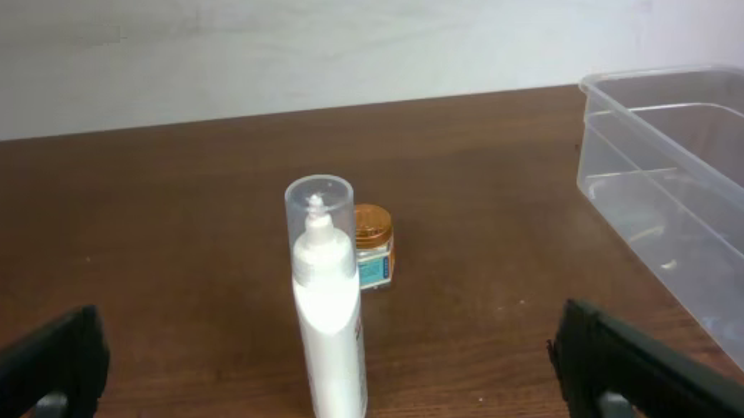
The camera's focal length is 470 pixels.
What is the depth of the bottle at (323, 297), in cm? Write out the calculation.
Real size: about 2.8 cm
Edge pixels: (295, 300), (359, 295)
Size in the image = sqrt((359 - 295)^2 + (300 - 295)^2) = 64 px
Depth = focal length * real size / size in the image = 470 * 2.8 / 64 = 20.6 cm
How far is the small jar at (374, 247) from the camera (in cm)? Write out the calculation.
Real size: about 5.9 cm
Edge pixels: (372, 206), (376, 287)
Size in the image = sqrt((376 - 372)^2 + (287 - 206)^2) = 81 px
Depth = focal length * real size / size in the image = 470 * 5.9 / 81 = 34.2 cm
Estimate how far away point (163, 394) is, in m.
0.277
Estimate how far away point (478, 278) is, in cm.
33.7
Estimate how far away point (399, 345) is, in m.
0.292
